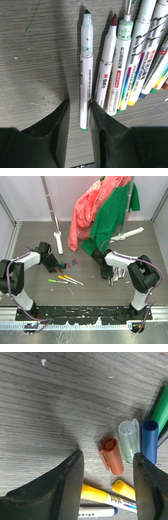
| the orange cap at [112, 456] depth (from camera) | 149 mm |
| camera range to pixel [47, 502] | 68 mm |
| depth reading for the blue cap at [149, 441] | 134 mm |
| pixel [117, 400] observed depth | 124 mm |
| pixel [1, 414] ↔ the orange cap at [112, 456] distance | 78 mm |
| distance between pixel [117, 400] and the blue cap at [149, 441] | 36 mm |
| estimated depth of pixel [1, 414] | 109 mm |
